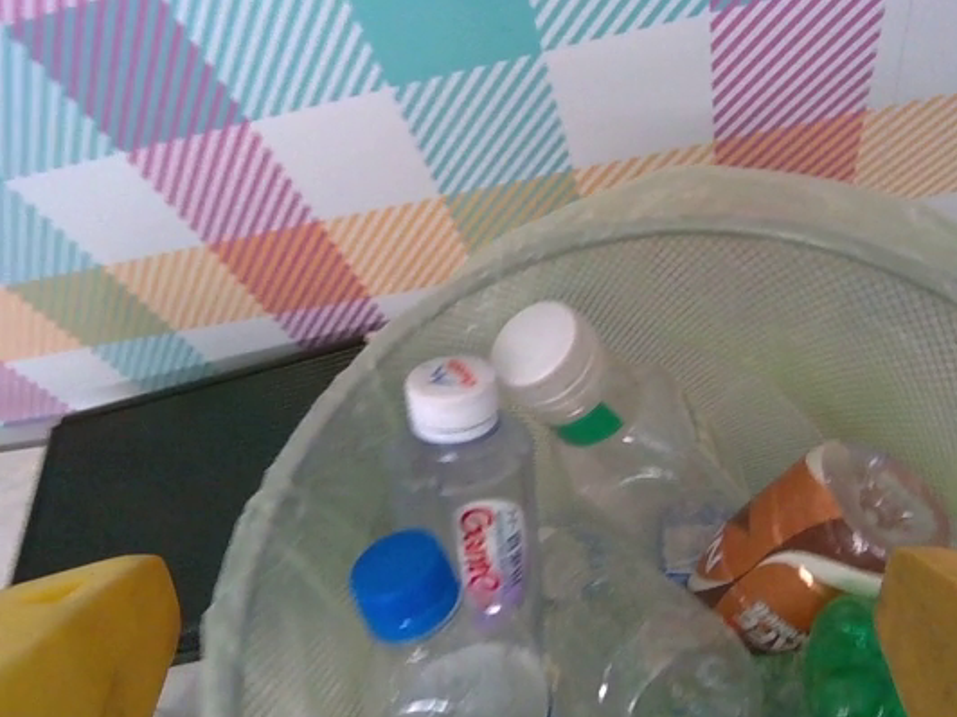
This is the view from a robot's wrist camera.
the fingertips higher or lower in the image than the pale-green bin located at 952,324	lower
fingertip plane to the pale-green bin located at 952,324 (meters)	0.129
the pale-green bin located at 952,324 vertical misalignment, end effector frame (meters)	down: 0.024
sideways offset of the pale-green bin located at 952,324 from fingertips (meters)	right: 0.135
